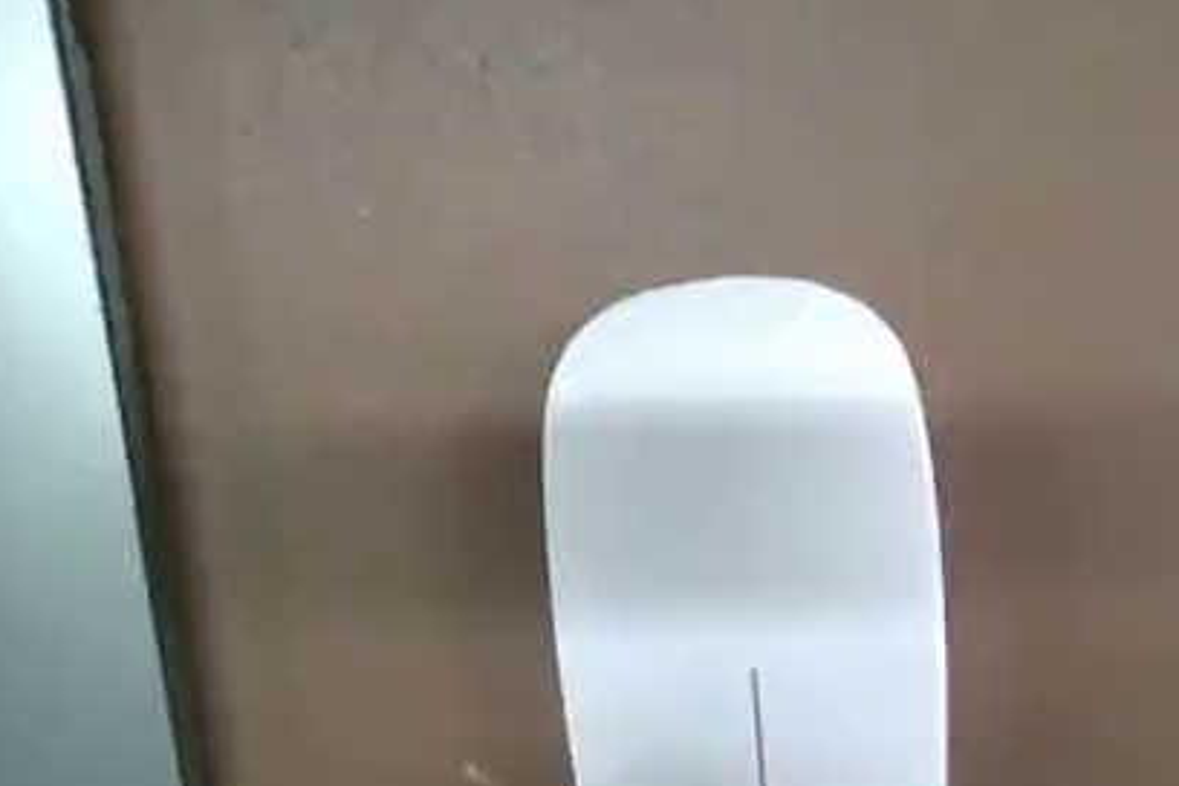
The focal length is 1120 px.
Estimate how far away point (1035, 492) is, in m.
0.181
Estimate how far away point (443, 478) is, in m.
0.177
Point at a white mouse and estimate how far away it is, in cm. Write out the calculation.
Position in the image: (738, 472)
Edge pixels: (557, 633), (943, 603)
Apparent size = √((943 - 557)² + (633 - 603)²) = 387 px
True size ≈ 6.0 cm
Distance = focal length × true size / apparent size = 1120 × 6.0 / 387 = 17.4 cm
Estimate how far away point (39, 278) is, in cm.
16.2
